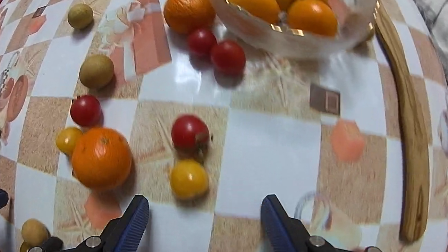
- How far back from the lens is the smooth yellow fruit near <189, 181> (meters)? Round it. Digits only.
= 0.11
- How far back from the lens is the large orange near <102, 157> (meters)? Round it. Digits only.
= 0.11
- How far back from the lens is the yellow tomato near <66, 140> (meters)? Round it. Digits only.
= 0.13
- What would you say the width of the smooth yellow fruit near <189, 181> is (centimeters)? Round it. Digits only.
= 2
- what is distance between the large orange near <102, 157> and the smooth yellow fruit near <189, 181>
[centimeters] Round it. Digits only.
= 5
